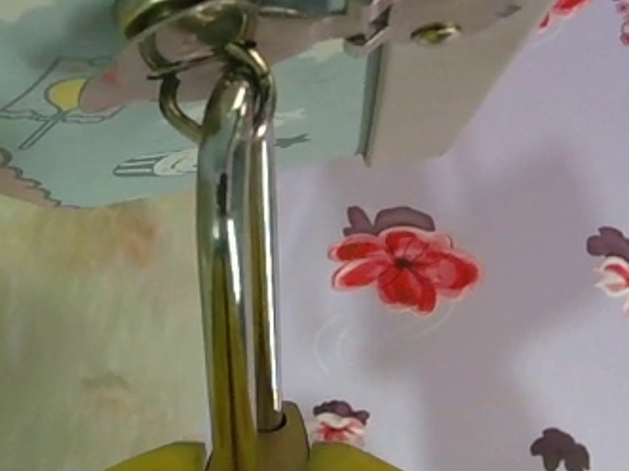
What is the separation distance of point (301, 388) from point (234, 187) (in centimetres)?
54.2

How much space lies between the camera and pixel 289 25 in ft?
0.225

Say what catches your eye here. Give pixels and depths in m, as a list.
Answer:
- hasp [405, 2]: 0.068 m
- thin steel shackle [238, 266]: 0.062 m

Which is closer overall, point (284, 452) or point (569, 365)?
point (284, 452)

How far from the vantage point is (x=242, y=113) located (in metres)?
0.066

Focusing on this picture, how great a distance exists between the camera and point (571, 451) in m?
0.580

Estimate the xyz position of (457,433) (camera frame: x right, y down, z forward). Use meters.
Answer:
(0.106, 0.150, 0.583)

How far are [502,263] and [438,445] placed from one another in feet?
0.501

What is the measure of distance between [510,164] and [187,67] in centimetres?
59.3

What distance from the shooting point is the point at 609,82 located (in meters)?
0.657

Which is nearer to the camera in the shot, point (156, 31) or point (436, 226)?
point (156, 31)

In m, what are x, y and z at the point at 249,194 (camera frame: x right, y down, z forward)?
(-0.006, -0.004, 0.064)

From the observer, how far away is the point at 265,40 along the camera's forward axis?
7.1 cm

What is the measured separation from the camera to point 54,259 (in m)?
0.226

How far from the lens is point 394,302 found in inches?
23.96

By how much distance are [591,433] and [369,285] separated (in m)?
0.197

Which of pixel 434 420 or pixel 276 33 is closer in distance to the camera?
pixel 276 33

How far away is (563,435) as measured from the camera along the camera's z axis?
583 millimetres
